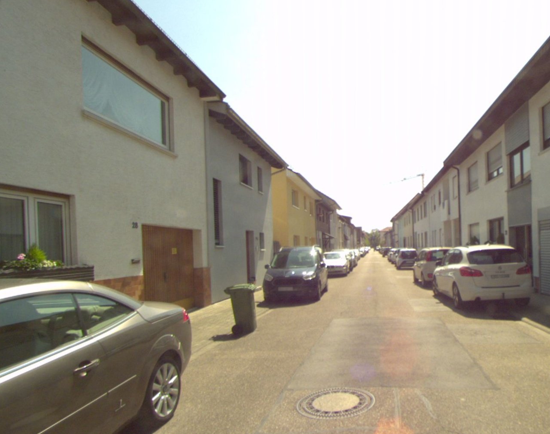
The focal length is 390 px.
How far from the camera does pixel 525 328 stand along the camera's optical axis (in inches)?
268

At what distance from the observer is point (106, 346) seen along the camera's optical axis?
11.1 ft

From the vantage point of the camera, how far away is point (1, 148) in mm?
6345

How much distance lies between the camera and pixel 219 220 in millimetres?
13383

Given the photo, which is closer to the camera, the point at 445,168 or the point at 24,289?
the point at 24,289

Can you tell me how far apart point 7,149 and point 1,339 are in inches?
163

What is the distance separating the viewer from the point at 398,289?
14.5 meters

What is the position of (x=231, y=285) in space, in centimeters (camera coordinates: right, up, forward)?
(-128, -232, 1377)

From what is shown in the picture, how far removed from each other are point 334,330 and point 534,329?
404cm

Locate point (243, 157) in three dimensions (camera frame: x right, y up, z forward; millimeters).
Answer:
(-934, 2206, 15830)

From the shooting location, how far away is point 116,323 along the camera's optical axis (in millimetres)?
3645

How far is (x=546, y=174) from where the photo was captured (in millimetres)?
9453

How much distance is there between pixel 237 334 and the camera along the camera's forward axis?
25.8 ft

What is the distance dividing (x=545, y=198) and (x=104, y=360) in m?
10.8

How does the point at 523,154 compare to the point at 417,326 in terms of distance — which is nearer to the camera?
the point at 417,326

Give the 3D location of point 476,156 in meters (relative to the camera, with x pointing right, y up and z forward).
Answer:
(9.23, 2.87, 16.63)

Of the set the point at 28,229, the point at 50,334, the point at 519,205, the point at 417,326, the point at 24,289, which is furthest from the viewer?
the point at 519,205

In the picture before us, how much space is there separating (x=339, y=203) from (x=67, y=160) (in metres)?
39.1

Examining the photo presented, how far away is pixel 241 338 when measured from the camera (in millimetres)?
7910

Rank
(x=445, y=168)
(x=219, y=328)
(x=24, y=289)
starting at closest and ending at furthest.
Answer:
(x=24, y=289) → (x=219, y=328) → (x=445, y=168)

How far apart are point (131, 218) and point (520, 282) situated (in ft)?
27.6

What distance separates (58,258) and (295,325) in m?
4.47

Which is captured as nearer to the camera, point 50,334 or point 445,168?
point 50,334
